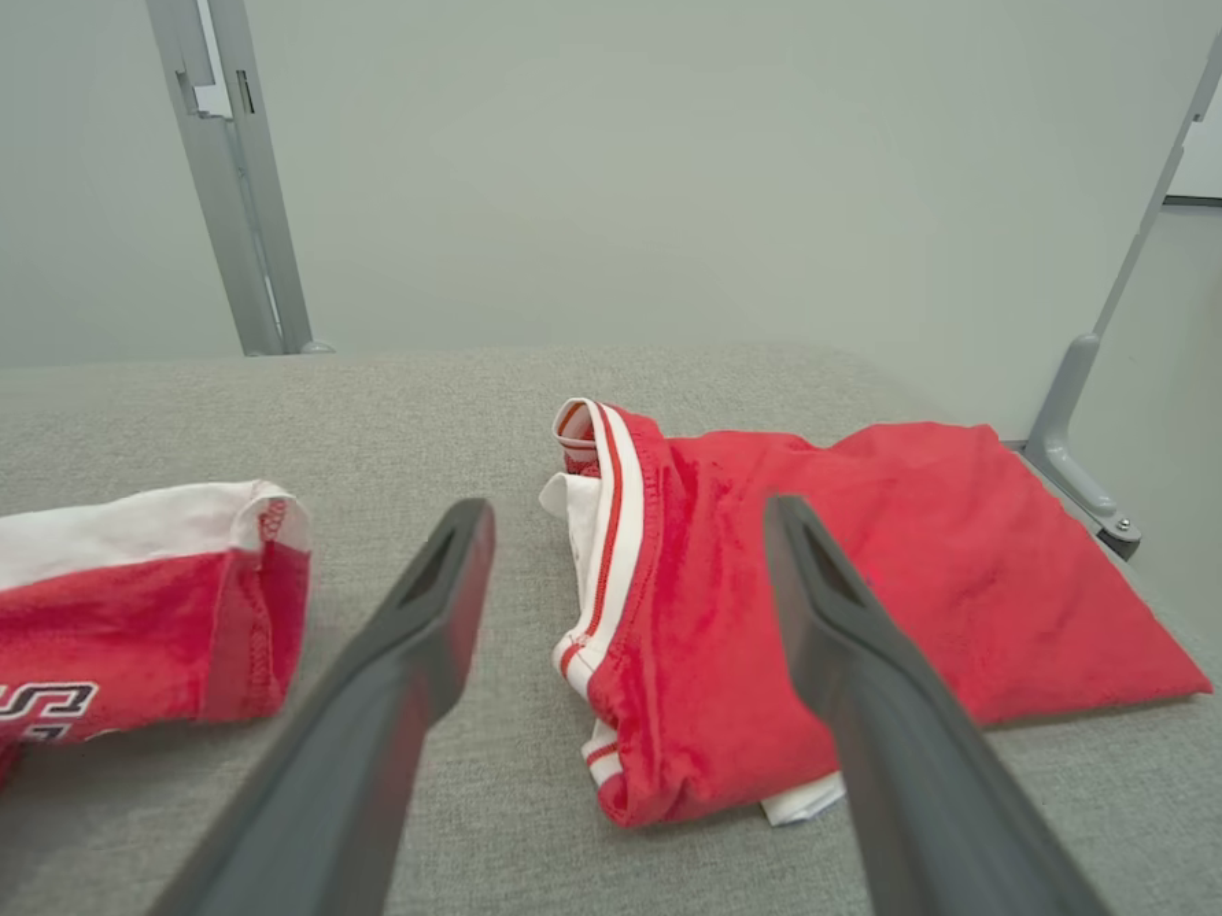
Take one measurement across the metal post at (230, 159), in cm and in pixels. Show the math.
Physical span ≈ 7.5 cm
Edges: (191, 168), (271, 151)
Span in the image = √((271 − 191)² + (168 − 151)²) = 82 px
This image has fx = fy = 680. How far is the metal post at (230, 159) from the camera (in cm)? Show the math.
Depth = focal length × physical span ÷ span in the image = 680 × 7.5 ÷ 82 = 62.2 cm
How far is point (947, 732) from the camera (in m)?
0.066
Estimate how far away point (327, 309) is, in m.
0.724
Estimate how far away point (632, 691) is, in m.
0.189
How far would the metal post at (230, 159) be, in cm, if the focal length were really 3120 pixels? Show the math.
Depth = focal length × physical span ÷ span in the image = 3120 × 7.5 ÷ 82 = 285.4 cm
